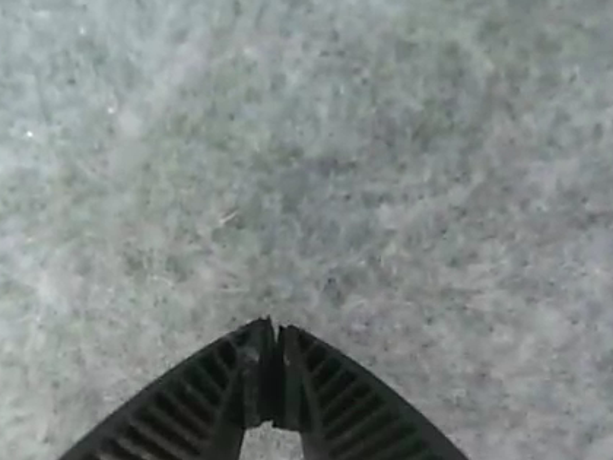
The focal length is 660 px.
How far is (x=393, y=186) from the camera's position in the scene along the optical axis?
0.401 feet

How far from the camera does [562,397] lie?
0.438ft

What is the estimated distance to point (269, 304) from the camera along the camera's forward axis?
127 millimetres

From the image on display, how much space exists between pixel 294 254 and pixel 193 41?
0.04 meters

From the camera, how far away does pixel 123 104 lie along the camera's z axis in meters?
0.12

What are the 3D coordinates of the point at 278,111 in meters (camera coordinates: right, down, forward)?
(-0.005, -0.021, 0.119)

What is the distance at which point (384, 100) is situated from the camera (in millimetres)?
119

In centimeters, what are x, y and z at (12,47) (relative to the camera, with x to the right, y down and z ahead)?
(-5.1, -3.2, 11.6)

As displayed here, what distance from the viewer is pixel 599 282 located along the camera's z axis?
0.13m

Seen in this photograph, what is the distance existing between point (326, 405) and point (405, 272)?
3.3 centimetres

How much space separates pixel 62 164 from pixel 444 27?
73 mm

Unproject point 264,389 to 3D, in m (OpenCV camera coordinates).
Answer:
(-0.007, 0.028, 0.117)

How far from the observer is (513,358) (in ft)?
0.43

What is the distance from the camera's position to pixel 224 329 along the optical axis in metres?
0.13

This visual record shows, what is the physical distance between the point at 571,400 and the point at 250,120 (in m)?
0.09

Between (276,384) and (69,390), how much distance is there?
0.04m

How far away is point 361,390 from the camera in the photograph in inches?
4.23
